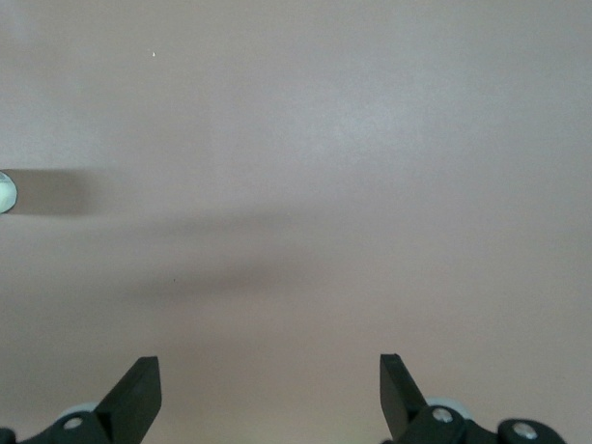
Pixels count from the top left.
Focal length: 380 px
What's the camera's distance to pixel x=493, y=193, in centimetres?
60.2 centimetres

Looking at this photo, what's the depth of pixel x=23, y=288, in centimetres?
63.8 centimetres

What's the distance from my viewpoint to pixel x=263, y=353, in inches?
25.7 inches

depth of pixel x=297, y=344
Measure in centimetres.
64.9 centimetres

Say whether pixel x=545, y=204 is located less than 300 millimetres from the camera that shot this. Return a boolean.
false

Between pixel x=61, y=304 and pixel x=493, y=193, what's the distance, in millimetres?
753 millimetres

